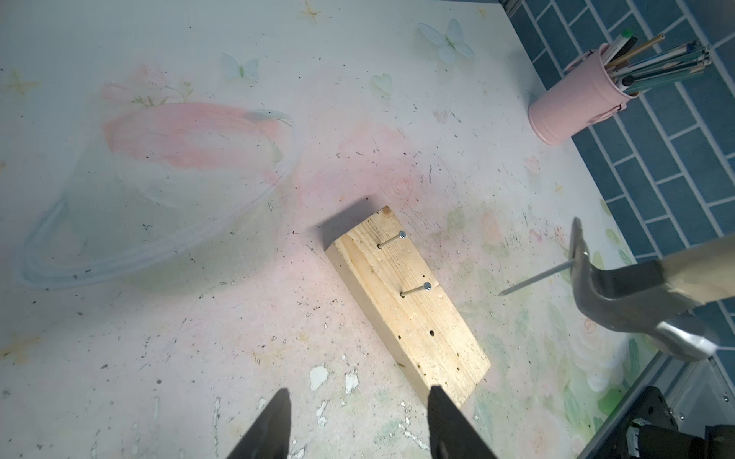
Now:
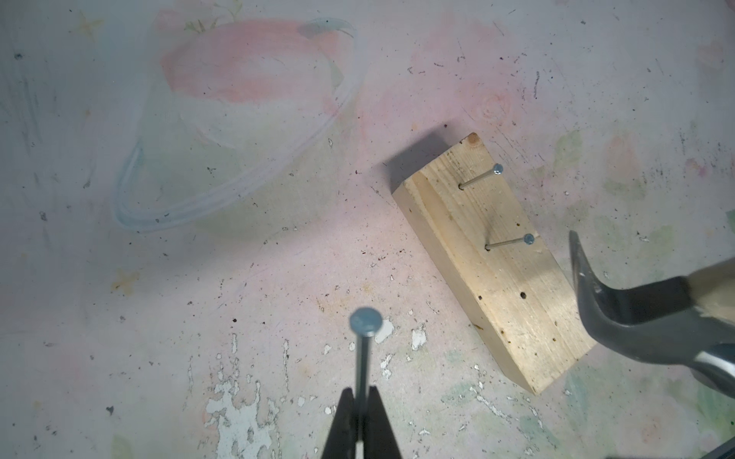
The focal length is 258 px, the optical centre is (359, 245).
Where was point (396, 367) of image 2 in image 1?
[331, 413]
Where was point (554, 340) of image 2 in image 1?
[458, 369]
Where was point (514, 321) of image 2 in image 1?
[427, 355]
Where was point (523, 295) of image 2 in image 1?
[431, 333]
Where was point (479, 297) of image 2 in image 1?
[398, 337]
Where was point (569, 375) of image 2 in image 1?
[475, 402]
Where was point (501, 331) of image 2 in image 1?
[417, 365]
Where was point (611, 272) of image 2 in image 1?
[495, 311]
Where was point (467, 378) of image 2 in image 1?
[395, 415]
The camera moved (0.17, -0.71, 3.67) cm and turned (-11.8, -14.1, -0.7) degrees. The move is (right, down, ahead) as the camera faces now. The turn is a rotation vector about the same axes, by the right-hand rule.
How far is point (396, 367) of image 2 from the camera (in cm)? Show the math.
Same point in image 1: (331, 413)
Lens distortion: small, but non-square pixels can throw off triangulation
Estimated depth ≈ 24.1 cm
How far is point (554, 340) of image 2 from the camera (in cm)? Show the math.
Same point in image 1: (458, 369)
Lens distortion: small, but non-square pixels can throw off triangulation
Estimated depth ≈ 21.7 cm
